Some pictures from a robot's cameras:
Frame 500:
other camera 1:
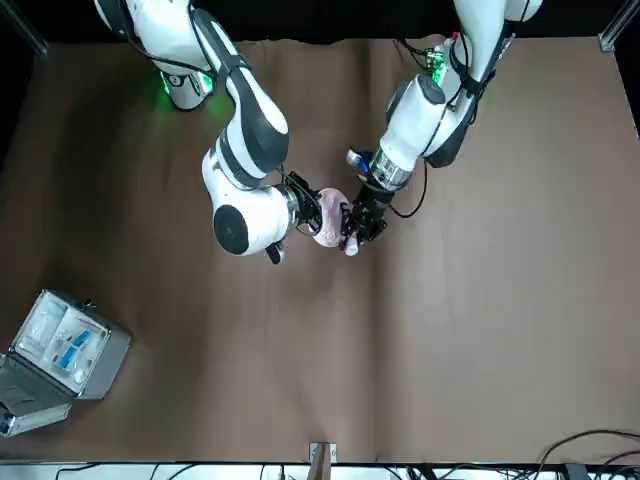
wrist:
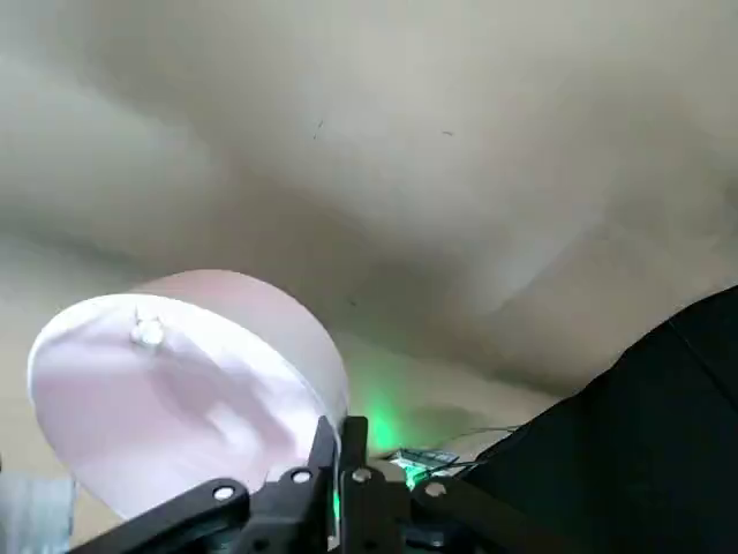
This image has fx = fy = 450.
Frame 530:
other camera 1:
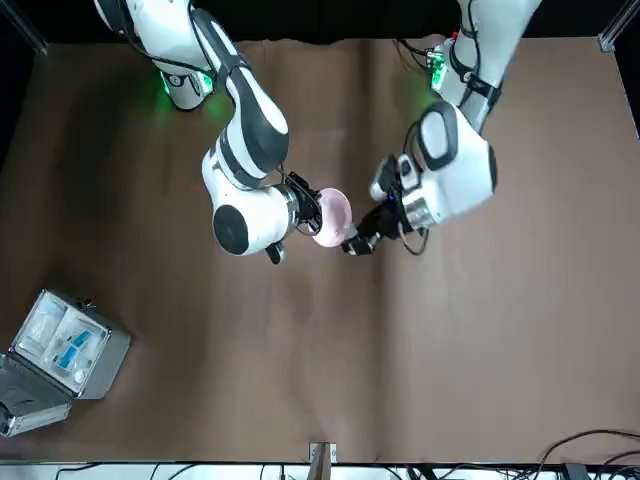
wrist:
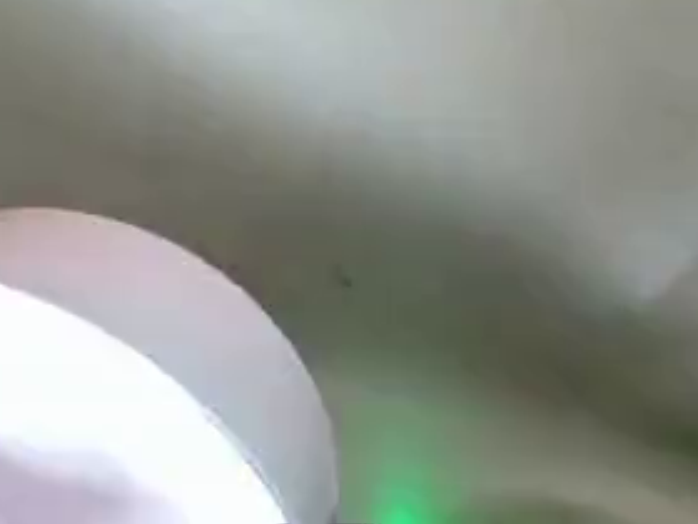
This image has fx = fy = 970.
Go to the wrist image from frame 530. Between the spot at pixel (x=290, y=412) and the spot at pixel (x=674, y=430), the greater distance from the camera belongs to the spot at pixel (x=674, y=430).
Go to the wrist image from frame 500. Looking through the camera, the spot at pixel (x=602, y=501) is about 0.672 meters away.
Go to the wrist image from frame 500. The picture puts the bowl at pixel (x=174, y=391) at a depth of 0.198 meters.
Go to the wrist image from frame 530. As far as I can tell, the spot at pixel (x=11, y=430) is 0.204 meters from the camera.
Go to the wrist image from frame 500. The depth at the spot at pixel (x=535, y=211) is 0.452 meters.
